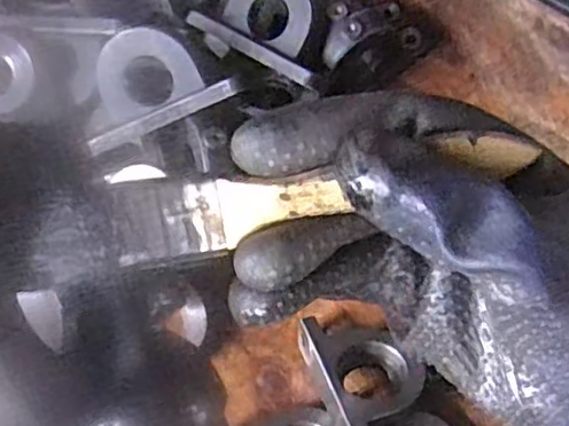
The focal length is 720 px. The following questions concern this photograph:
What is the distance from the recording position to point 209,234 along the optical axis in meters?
0.204

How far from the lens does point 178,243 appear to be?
0.204m

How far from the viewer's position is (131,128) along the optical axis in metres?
0.679

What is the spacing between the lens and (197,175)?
0.683m

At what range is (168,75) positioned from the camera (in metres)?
0.675

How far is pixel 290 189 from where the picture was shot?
0.206 metres

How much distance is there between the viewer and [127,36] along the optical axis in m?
0.668

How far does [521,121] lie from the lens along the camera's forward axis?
0.720 m

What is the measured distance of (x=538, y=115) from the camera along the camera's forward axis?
0.718 meters
